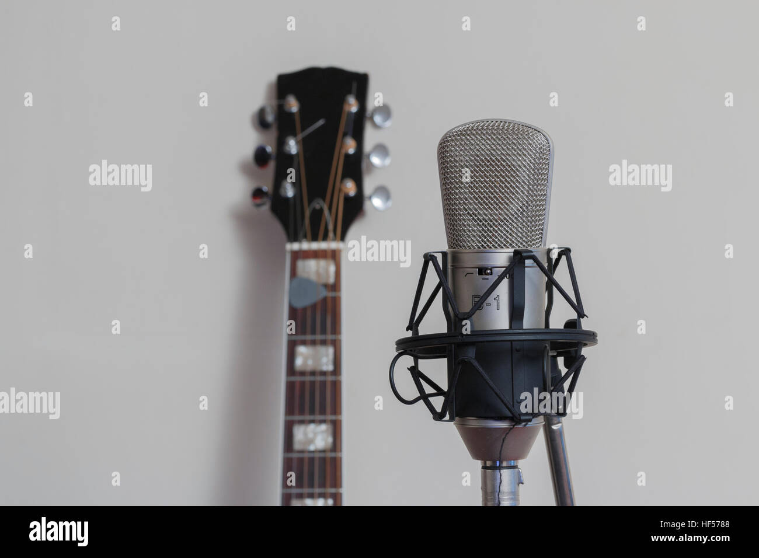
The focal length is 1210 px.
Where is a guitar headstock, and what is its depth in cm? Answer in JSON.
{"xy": [319, 153], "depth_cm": 96.9}
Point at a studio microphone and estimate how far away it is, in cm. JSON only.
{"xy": [500, 307], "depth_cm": 57.0}
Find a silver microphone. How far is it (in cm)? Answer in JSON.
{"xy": [477, 258], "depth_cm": 58.4}
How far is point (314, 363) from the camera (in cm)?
94.1
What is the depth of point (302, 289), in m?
0.950
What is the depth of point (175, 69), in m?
1.021
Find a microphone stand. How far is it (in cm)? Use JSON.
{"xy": [558, 460], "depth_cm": 60.5}
